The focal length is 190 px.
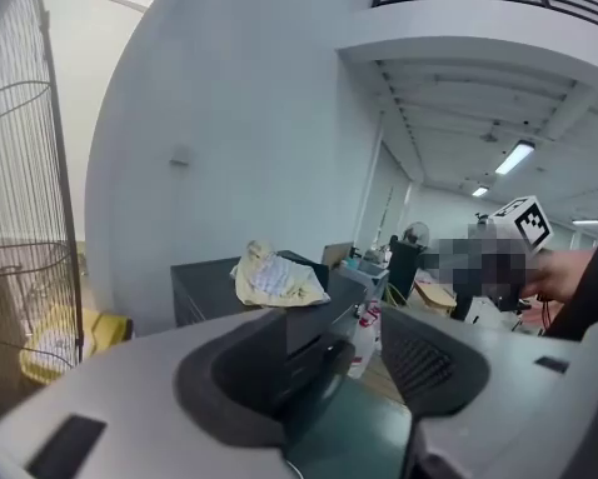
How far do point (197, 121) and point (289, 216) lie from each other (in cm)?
83.1

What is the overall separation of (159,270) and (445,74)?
256.1 centimetres

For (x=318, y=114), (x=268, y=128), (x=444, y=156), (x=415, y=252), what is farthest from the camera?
(x=444, y=156)

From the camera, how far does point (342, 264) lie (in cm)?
204.6

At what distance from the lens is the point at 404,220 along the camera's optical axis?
5.026m

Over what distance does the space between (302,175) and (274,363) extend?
1.318 m

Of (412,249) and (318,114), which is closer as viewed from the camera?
(318,114)

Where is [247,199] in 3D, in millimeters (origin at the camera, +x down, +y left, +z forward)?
(-221, 296, 1047)

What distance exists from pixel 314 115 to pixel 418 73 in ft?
4.052

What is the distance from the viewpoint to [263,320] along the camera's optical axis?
0.090 meters

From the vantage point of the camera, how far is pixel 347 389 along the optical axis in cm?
115.0

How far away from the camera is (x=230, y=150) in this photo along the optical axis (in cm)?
87.1

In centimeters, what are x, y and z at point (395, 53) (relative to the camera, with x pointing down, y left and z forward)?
(-135.2, -65.2, 85.4)

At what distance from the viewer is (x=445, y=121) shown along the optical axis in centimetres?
174.3

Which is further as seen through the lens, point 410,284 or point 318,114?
point 410,284

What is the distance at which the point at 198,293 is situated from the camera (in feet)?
1.749

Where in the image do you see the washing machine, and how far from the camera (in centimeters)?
(202, 283), 58.6 centimeters

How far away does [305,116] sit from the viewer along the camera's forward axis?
1119mm
